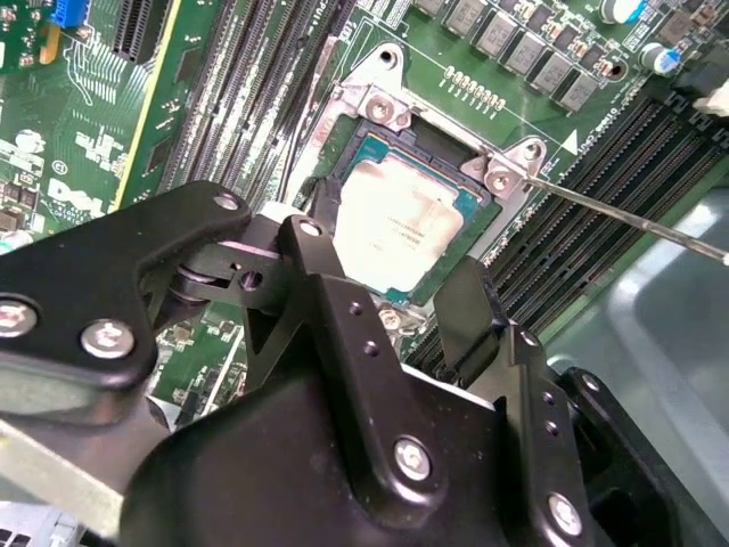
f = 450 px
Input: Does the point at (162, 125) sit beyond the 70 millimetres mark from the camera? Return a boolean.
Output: True
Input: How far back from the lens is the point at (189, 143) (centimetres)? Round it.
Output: 15 centimetres.
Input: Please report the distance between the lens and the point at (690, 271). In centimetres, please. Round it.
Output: 16 centimetres.
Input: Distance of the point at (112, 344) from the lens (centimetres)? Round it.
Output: 6 centimetres.
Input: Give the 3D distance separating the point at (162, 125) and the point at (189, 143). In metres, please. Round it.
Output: 0.02 metres.
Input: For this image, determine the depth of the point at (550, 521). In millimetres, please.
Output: 66 millimetres.
